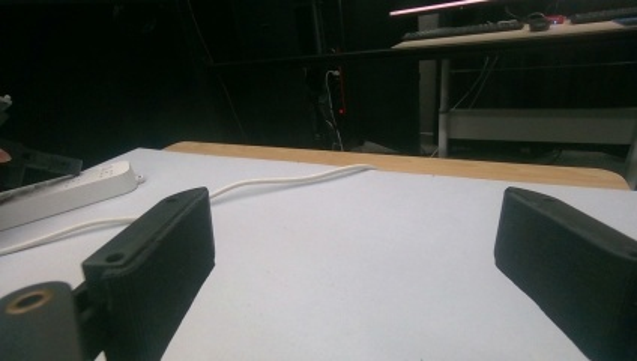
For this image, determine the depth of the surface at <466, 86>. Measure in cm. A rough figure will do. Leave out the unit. 191
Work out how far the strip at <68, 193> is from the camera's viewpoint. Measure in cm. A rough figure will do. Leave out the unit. 44
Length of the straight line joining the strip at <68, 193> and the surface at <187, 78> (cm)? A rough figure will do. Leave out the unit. 122
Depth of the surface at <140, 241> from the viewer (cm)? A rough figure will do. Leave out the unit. 7
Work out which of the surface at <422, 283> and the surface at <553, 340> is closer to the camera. surface at <553, 340>
